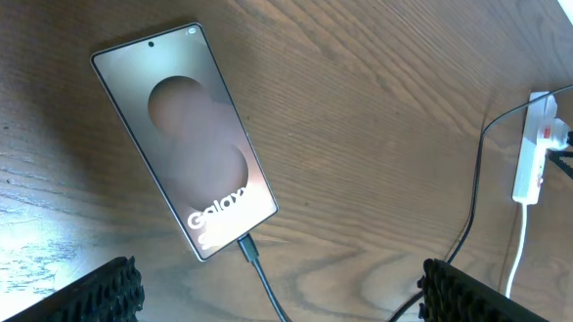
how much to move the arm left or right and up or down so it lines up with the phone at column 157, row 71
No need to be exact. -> 3 in to the left / 1 in up
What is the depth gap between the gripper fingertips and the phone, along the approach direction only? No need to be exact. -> approx. 6 in
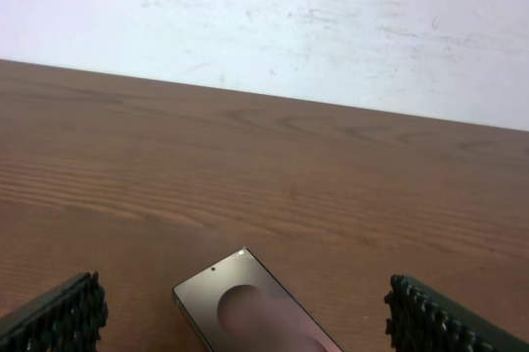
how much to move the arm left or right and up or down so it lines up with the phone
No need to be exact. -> 0 in to the left / 5 in down
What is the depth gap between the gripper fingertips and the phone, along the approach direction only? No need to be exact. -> approx. 4 in
